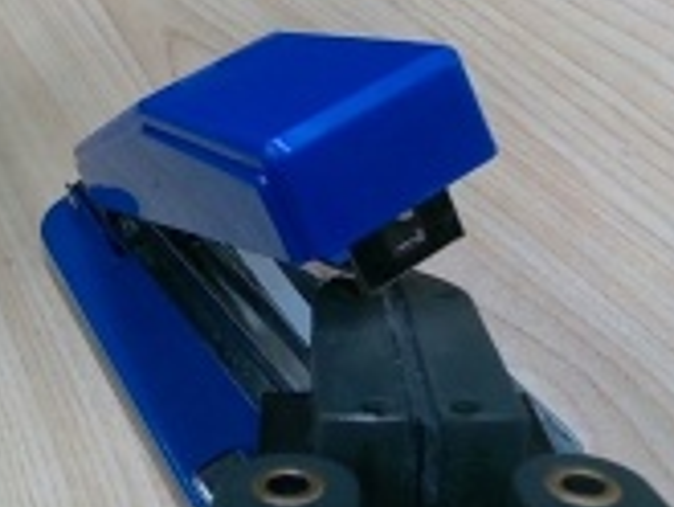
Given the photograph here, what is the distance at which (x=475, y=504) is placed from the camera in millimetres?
63

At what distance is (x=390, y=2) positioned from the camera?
25.8 cm

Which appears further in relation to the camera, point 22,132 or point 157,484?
point 22,132

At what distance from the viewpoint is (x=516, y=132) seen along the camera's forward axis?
0.214 meters

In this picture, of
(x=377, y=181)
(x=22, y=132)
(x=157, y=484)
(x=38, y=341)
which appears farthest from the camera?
(x=22, y=132)

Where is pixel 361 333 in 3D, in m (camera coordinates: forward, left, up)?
(0.075, -0.002, -0.007)

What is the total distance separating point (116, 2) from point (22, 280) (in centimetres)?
11.4

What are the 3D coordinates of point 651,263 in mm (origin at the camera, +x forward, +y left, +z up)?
(182, -64, -2)

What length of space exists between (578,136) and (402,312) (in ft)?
0.474

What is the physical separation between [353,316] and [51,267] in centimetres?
14.3

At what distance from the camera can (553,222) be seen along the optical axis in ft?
0.636

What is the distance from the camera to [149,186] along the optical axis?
0.377 ft

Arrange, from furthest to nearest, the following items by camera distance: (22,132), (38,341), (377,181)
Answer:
(22,132)
(38,341)
(377,181)

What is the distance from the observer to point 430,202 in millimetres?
81

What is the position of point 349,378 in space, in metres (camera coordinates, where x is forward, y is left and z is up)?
(0.067, -0.001, -0.009)

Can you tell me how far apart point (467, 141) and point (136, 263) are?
0.114m

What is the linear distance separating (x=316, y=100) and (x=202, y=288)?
0.288ft

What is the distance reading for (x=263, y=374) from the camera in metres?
0.144

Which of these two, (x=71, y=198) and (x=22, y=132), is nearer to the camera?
(x=71, y=198)

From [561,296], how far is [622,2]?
0.341 ft

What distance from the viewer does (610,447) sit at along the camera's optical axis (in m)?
0.156

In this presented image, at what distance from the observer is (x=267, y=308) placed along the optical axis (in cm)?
15.0

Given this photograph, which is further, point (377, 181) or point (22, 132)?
point (22, 132)
